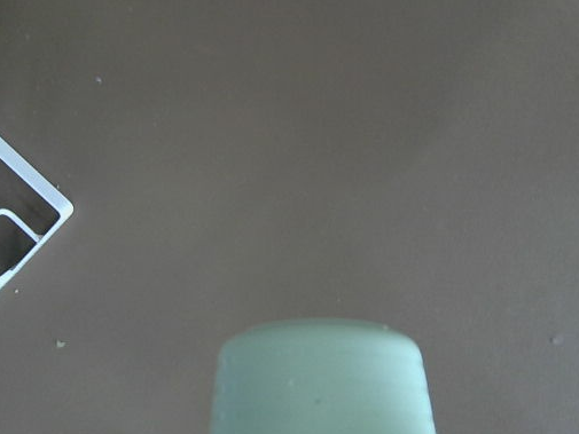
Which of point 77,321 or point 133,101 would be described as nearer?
point 133,101

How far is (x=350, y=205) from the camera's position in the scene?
30.8 cm

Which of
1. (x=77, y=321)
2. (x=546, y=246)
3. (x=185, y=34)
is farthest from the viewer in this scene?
(x=77, y=321)

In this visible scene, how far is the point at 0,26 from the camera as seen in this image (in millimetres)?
289

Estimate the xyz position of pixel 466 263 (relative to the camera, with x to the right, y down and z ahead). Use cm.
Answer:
(10.3, 2.7, 31.4)

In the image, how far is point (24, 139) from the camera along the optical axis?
31.1 centimetres

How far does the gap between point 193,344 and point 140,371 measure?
0.045 meters

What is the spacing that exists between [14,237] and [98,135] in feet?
0.299

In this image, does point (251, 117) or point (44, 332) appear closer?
point (251, 117)

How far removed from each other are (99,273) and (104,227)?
33 millimetres

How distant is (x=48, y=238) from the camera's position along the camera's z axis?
332 millimetres

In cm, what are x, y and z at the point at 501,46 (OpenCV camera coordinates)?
(10.8, -8.7, 27.2)

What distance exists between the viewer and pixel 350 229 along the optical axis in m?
0.313

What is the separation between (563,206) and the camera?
298mm

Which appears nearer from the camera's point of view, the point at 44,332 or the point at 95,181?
the point at 95,181

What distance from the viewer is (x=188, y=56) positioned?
0.286m

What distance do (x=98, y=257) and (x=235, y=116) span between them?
129 millimetres

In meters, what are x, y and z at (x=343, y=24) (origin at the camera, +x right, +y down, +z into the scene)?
(0.028, -0.100, 0.274)

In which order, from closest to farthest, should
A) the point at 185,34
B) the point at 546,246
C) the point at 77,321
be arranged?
1. the point at 185,34
2. the point at 546,246
3. the point at 77,321

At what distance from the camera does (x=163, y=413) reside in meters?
0.371

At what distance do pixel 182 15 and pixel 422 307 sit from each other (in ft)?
0.716

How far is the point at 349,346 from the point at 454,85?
174 millimetres

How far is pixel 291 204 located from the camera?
31.1cm
